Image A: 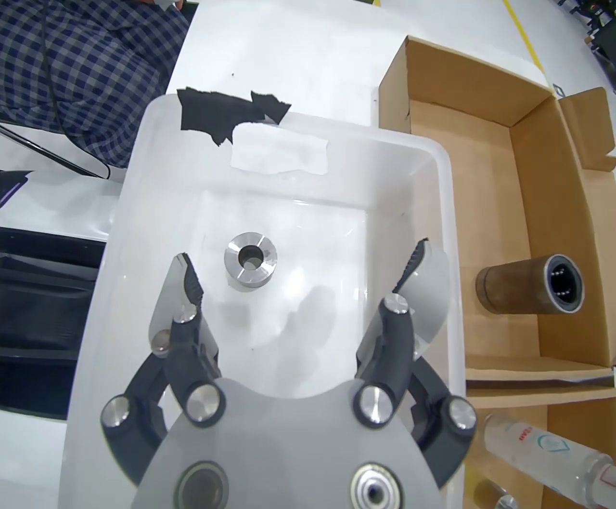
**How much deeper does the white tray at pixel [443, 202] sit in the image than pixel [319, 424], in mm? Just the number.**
94

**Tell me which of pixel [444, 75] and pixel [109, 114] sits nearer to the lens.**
pixel [444, 75]

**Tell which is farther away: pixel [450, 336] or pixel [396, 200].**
pixel [396, 200]

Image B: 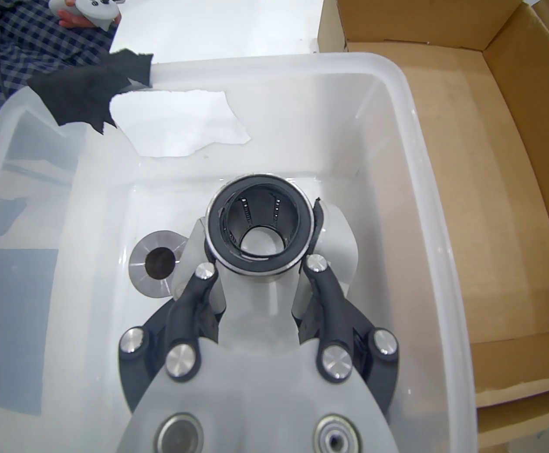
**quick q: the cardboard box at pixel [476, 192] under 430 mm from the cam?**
Yes.

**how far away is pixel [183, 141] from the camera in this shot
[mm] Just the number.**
131

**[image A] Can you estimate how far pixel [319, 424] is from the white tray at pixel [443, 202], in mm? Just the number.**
148

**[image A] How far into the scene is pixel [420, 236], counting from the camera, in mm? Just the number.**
162

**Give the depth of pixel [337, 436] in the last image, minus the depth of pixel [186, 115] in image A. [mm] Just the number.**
-99

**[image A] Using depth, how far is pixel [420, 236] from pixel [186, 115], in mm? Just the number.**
178

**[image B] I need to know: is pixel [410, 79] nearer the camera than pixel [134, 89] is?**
No.

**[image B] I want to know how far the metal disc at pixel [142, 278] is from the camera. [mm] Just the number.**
113

